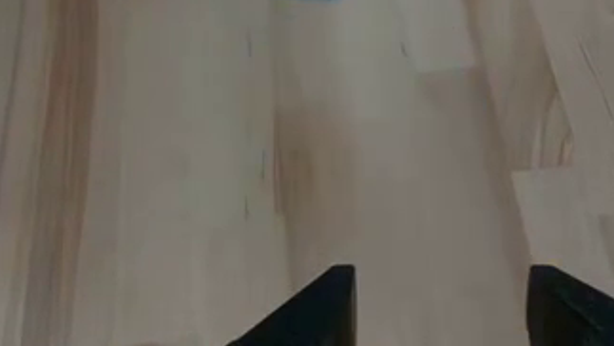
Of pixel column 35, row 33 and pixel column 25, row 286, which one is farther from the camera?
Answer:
pixel column 35, row 33
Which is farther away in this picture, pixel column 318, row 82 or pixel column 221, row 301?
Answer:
pixel column 318, row 82
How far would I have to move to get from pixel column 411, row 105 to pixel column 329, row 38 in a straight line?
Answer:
7.4 cm
